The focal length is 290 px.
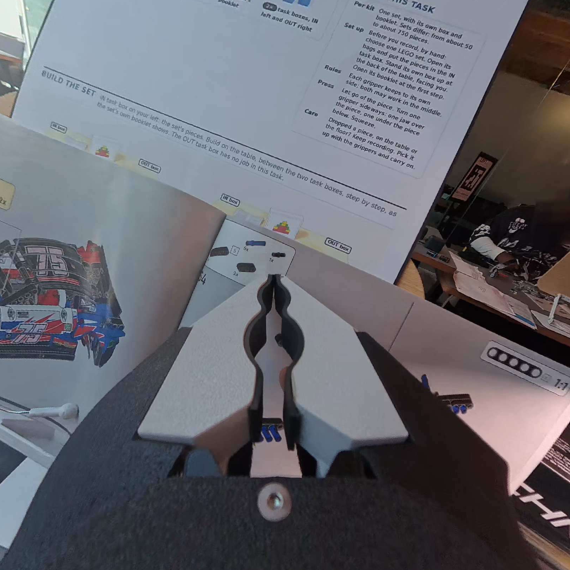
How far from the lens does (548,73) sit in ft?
8.904

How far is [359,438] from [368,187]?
14.5 cm

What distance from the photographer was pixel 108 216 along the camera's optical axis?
0.172m

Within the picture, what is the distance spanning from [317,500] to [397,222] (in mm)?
153

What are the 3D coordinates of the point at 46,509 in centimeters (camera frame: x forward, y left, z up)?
(4.8, 4.3, -4.1)

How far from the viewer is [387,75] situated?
17.6cm

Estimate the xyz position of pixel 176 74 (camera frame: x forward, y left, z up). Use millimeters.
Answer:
(190, 70, 133)

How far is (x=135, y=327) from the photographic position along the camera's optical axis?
163mm

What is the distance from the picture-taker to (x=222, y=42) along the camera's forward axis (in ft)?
0.618

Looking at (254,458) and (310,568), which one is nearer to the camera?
(310,568)

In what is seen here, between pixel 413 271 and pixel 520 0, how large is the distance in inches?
6.25

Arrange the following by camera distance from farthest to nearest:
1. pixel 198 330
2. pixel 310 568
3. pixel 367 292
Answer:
pixel 367 292
pixel 198 330
pixel 310 568

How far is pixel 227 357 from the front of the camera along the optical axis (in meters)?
0.083

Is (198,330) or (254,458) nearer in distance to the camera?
(198,330)

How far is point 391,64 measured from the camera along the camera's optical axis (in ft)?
0.579

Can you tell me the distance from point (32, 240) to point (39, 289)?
33mm

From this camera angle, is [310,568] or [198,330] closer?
[310,568]

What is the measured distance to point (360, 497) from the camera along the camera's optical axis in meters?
0.048

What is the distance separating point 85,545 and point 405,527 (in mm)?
51

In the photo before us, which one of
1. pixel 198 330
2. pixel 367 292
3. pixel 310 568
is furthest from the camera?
pixel 367 292

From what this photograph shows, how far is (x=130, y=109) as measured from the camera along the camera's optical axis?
192 mm

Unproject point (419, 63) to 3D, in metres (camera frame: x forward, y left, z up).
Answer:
(0.175, -0.076, 0.125)
